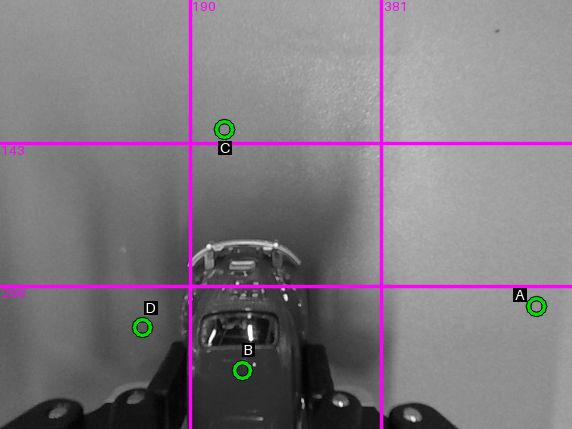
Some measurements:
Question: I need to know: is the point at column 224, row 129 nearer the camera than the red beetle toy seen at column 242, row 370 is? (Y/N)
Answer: N

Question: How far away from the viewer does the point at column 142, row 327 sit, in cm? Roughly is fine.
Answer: 16cm

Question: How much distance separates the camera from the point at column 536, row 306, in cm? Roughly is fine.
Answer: 16cm

